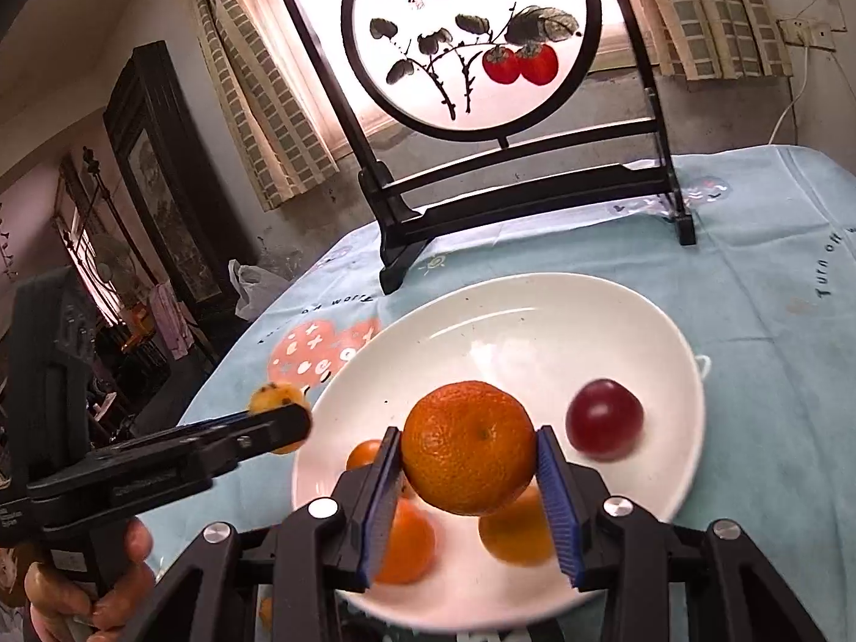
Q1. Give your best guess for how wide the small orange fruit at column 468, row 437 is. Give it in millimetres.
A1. 41

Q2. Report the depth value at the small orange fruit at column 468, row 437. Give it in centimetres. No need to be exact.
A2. 11

